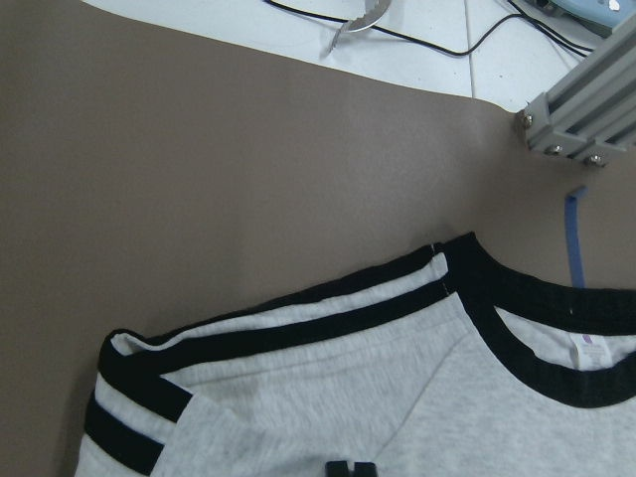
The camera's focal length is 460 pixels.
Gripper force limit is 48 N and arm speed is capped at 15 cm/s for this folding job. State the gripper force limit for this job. 48 N
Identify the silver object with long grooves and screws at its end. It is a metal bar that looks like an aluminium frame profile.
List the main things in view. Shirt, brown surface, metal bar, black cable, blue strip, white tiled floor
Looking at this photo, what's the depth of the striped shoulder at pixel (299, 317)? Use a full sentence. The distance between the lens and the striped shoulder at pixel (299, 317) is 23.5 centimetres.
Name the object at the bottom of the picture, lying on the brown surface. A grey and black shirt
